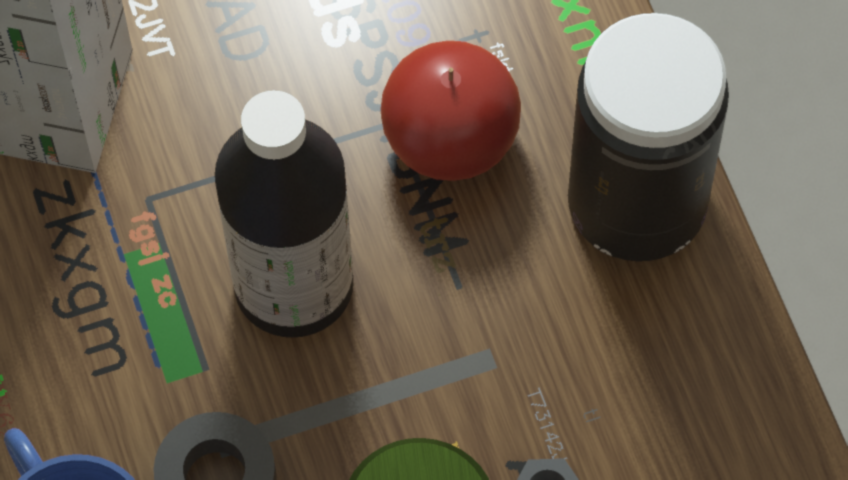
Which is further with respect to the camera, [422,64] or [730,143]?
[730,143]

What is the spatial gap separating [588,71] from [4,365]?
350 millimetres

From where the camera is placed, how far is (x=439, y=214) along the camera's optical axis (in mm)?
1461

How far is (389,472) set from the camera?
50.40 inches

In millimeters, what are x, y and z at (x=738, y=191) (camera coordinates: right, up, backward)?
(293, 45, -2515)

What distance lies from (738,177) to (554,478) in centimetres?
116.9

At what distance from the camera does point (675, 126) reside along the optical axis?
1.319 m

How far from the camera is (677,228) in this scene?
141.4cm

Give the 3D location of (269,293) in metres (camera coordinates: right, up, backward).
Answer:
(-0.079, -0.027, -1.382)

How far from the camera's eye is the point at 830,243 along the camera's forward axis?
249.1 centimetres

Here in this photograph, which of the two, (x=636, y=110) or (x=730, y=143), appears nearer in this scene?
(x=636, y=110)

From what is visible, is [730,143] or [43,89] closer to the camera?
[43,89]

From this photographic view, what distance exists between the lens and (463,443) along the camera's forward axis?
1.404 m

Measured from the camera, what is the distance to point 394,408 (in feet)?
4.634

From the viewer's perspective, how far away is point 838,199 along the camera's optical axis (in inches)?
98.83

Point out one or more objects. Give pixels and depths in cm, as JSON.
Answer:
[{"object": "bottle", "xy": [285, 218], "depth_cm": 130.8}]

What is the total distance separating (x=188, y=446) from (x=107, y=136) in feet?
0.649

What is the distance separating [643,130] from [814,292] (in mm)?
1183
